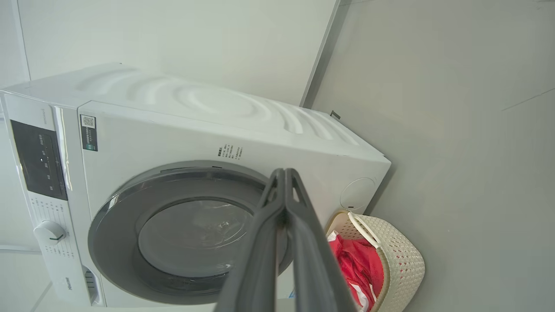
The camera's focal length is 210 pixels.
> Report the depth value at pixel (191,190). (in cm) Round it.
43
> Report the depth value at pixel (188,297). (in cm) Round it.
60
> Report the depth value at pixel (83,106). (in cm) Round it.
35
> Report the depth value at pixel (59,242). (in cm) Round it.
48
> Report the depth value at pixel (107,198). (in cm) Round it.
43
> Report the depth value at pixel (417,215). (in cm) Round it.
51
